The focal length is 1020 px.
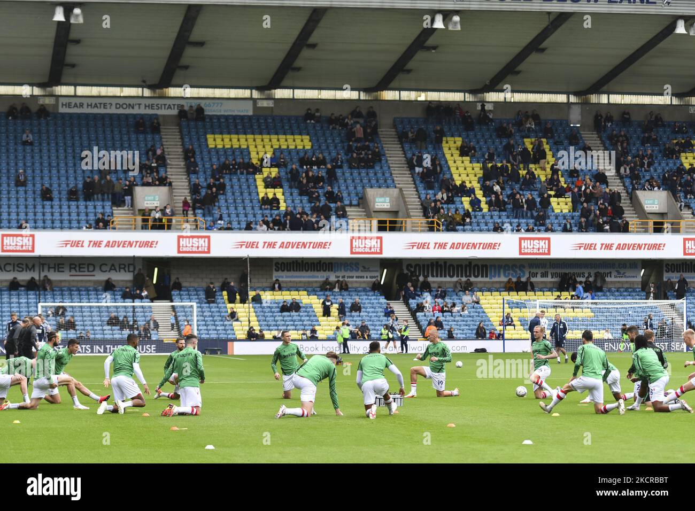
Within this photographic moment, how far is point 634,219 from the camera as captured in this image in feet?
182

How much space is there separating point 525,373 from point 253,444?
19.9m

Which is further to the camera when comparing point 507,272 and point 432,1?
point 507,272

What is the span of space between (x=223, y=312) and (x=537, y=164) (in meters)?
20.5

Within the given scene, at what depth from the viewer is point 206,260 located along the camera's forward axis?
52.3 metres

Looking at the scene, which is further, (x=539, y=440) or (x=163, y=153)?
(x=163, y=153)

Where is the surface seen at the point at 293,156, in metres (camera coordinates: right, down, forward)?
(-2.96, -5.46, 56.12)

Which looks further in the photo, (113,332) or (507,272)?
(507,272)

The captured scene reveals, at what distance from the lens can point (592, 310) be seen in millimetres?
49688

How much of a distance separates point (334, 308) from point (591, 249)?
1380 cm

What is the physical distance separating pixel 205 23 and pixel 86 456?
3580cm

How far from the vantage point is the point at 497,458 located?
46.1ft

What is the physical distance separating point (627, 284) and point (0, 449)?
46006 millimetres

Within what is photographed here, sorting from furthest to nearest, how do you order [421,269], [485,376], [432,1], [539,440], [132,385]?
[421,269] > [432,1] > [485,376] > [132,385] > [539,440]

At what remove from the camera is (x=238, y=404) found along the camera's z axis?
2258 centimetres

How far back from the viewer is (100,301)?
49.4 m

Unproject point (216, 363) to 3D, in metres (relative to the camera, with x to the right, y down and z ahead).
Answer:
(-5.08, 4.17, 39.50)

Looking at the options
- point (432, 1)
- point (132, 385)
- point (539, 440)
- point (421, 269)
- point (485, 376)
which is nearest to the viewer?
point (539, 440)

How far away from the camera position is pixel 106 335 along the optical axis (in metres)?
45.2

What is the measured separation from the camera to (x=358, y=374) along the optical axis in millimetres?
19938

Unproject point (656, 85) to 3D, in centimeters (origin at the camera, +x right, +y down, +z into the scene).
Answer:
(1820, -1000, 6009)

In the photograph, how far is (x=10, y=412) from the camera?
21.2 m

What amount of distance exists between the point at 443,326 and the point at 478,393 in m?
24.7
